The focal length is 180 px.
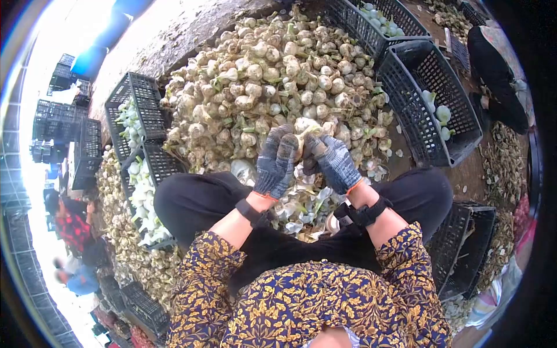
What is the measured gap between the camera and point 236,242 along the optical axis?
292 millimetres

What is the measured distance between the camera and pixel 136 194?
2.159 feet

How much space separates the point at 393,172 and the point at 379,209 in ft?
1.572

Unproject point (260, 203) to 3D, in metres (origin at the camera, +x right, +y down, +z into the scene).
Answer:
(-0.014, 0.052, 0.303)

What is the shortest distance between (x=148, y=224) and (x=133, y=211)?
0.363 feet

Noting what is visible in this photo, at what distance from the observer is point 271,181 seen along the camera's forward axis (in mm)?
300

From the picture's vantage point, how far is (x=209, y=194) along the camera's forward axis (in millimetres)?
356

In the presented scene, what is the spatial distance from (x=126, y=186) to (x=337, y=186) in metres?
0.950

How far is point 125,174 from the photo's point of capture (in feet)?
2.264

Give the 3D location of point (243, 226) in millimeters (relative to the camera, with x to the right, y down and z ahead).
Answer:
(-44, 91, 295)

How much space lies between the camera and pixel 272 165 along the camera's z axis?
29.8 centimetres

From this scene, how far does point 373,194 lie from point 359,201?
0.029 meters

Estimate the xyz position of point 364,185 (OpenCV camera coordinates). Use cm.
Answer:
(15.8, 1.9, 26.6)

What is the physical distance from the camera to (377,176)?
613mm

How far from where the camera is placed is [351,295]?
191 mm

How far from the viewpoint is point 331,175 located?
276 mm

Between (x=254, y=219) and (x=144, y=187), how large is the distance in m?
0.601
